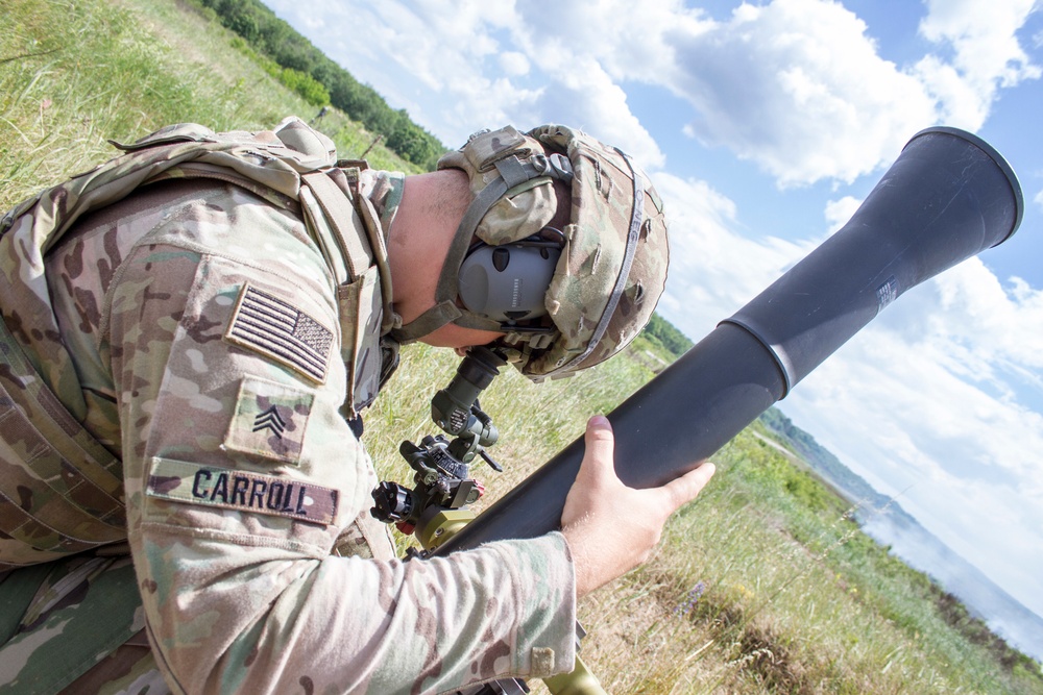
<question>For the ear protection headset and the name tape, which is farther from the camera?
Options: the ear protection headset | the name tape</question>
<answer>the ear protection headset</answer>
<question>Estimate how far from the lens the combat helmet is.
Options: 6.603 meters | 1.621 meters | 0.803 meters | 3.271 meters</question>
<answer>0.803 meters</answer>
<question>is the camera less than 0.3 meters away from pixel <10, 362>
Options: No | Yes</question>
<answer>No</answer>
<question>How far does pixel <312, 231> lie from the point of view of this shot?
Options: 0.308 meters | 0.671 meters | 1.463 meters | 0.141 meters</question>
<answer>0.671 meters</answer>
